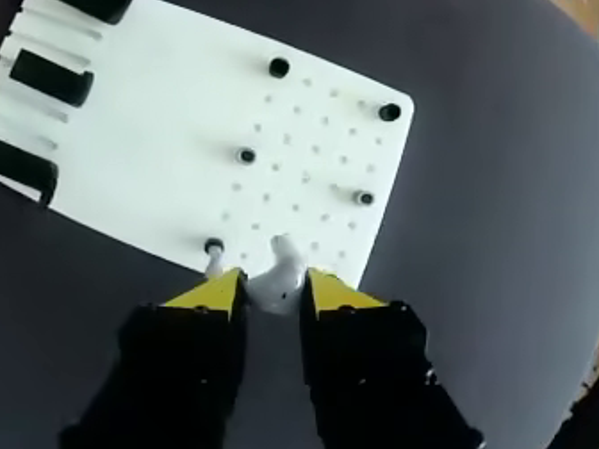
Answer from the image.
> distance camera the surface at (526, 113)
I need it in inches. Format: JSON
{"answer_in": 10.9}
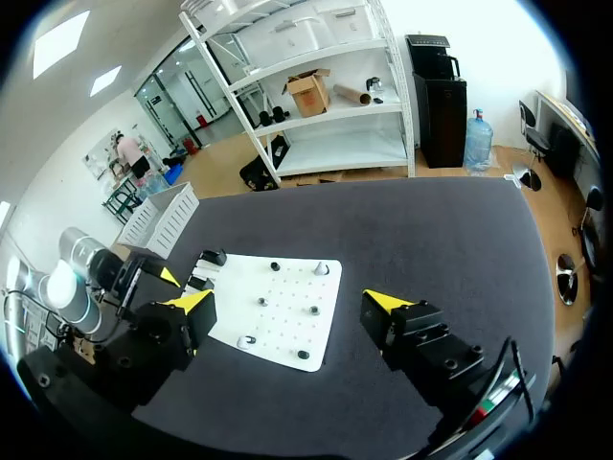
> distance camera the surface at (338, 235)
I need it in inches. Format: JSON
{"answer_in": 12.7}
